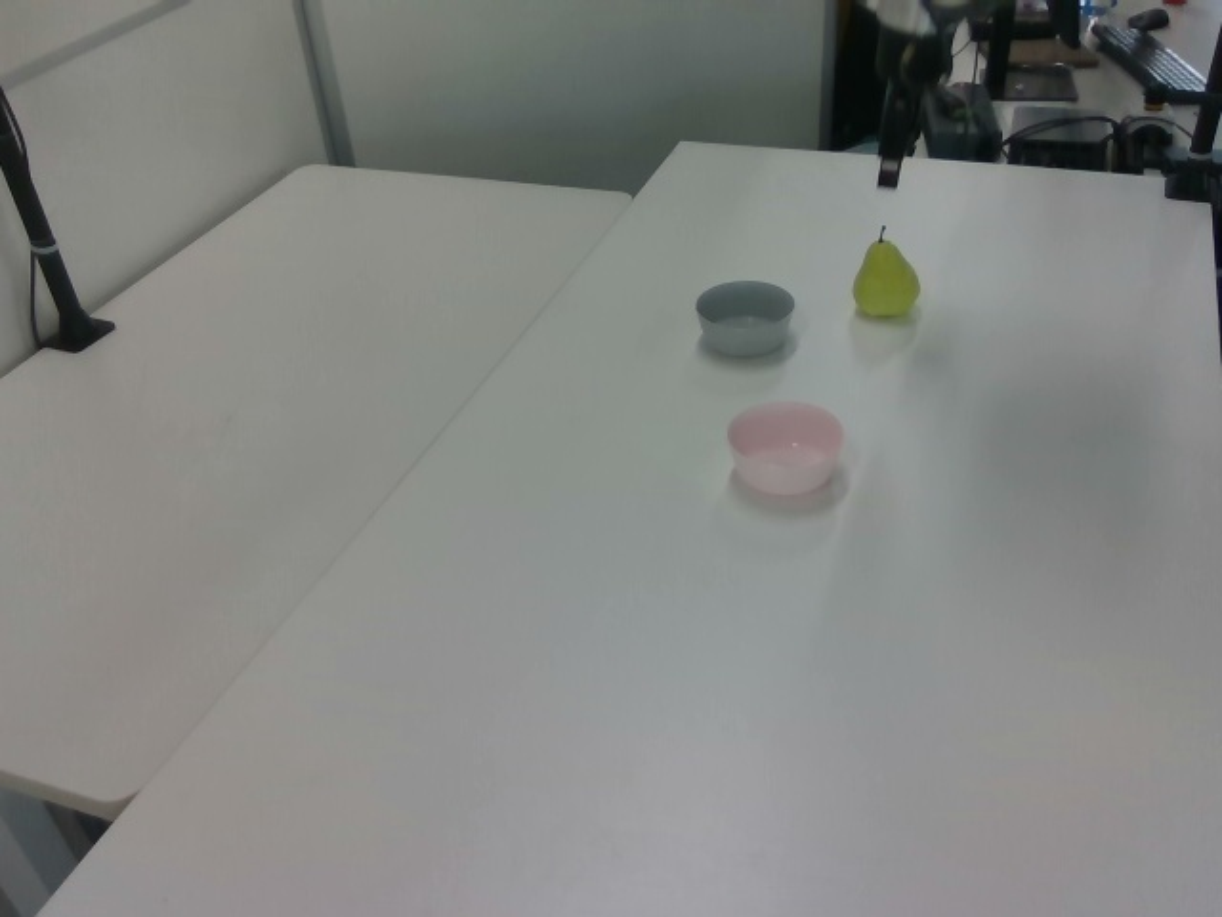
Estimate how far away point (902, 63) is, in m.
1.186
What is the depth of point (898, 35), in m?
1.179
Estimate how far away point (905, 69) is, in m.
1.187
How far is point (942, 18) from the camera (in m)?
1.146
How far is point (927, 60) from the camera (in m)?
1.178
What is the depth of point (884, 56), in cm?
119.5
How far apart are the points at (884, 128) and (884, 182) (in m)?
0.069
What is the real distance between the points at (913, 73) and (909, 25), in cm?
5.2
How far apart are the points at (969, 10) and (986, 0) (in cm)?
1.8
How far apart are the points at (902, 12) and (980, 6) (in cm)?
14.4
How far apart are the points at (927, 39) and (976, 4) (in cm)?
15.6
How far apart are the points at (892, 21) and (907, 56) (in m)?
0.038
